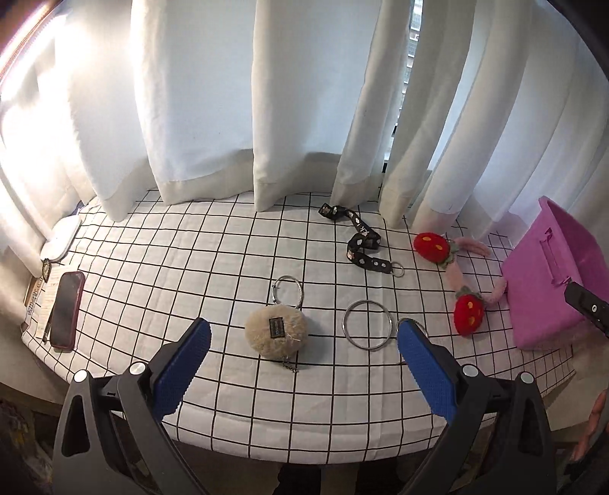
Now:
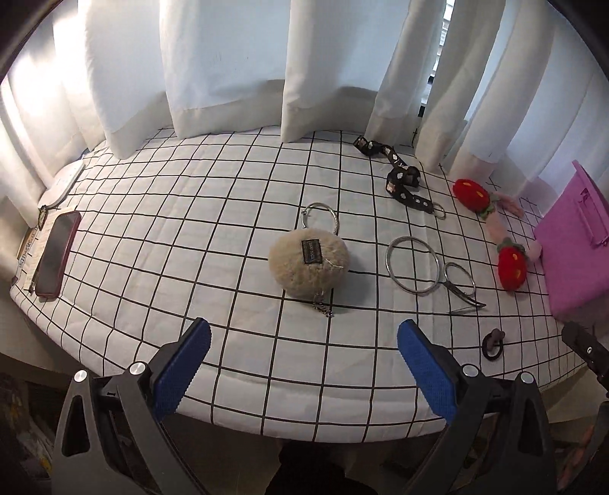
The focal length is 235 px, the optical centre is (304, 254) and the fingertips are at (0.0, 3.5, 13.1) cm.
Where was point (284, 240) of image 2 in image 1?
[256, 316]
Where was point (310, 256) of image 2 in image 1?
[275, 331]
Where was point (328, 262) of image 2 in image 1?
[289, 336]
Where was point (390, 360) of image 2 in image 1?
[345, 403]
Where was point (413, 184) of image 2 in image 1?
[373, 246]
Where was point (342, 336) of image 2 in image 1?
[305, 386]
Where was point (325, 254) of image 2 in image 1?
[287, 330]
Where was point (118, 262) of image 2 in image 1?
[126, 326]
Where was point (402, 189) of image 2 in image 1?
[361, 255]
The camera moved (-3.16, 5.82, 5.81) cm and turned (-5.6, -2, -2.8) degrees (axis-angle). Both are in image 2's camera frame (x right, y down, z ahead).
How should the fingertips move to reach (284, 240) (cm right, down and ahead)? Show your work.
In image 1: (256, 316)
Lens distortion: too large to triangulate
Depth ≈ 21.0 cm
Right of the camera = (x - centre x) * depth / focal length = (284 - 304) * 21.0 / 235 = -1.8 cm
Down from the camera = (y - centre y) * depth / focal length = (240 - 254) * 21.0 / 235 = -1.3 cm
Offset = (right, down, depth) - fingertips = (-1.8, -1.3, 21.0) - (0.0, 3.5, 13.1) = (-1.8, -4.8, 7.9) cm
Between the fingers? no
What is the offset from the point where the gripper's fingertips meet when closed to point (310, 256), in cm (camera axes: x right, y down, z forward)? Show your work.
In image 1: (275, 331)
Lens distortion: too large to triangulate
Depth ≈ 19.9 cm
Right of the camera = (x - centre x) * depth / focal length = (310 - 304) * 19.9 / 235 = 0.5 cm
Down from the camera = (y - centre y) * depth / focal length = (256 - 254) * 19.9 / 235 = 0.2 cm
Offset = (right, down, depth) - fingertips = (0.5, 0.2, 19.9) - (0.0, 3.5, 13.1) = (0.5, -3.3, 6.8) cm
Between the fingers? no
